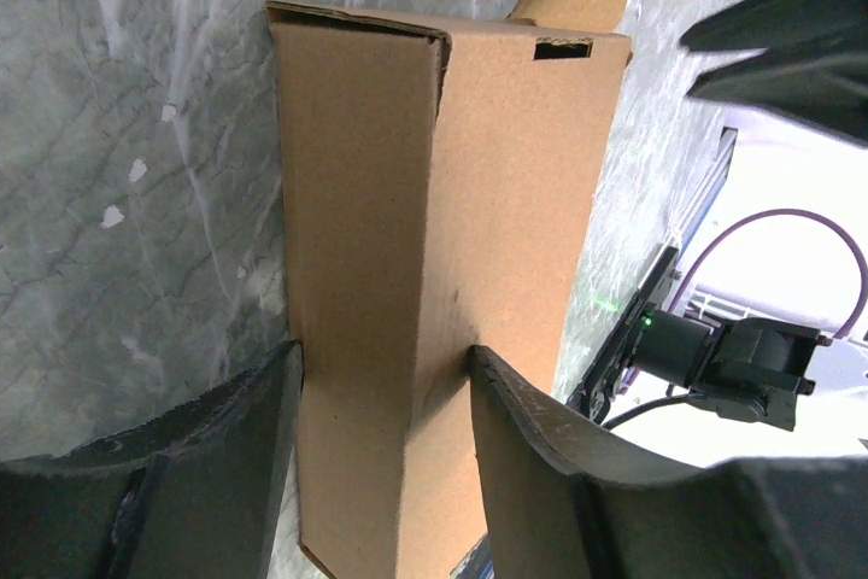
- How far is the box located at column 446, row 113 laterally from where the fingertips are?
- Right 1.4 cm
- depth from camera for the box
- 9.5 cm
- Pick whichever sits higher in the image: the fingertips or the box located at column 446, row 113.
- The box located at column 446, row 113
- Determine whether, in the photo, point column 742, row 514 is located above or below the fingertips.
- Below
